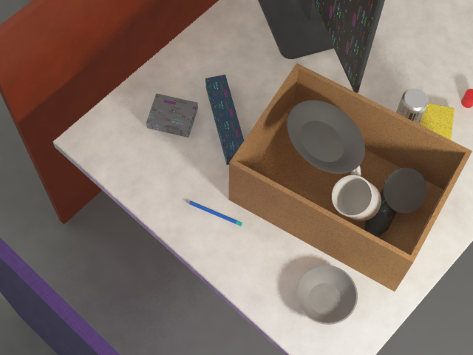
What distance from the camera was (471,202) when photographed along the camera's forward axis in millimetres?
1668

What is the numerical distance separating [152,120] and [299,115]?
1.096 feet

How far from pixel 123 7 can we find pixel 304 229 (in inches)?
26.31

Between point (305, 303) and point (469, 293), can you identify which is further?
point (469, 293)

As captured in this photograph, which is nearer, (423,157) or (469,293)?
(423,157)

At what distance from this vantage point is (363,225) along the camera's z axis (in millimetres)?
1638

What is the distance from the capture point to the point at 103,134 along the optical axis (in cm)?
172.2

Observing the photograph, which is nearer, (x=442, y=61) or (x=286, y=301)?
(x=286, y=301)

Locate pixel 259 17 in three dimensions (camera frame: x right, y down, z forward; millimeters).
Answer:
(54, -369, 1862)

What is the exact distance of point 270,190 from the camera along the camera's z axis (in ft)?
4.954

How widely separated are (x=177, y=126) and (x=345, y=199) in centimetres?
38.5

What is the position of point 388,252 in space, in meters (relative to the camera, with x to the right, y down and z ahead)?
(0.273, 0.135, 1.451)

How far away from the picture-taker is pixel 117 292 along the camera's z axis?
2236 mm

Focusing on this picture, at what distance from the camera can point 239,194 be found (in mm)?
1608

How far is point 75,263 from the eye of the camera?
2271 mm

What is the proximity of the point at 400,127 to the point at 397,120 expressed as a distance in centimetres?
2.2

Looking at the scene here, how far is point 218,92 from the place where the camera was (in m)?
1.728

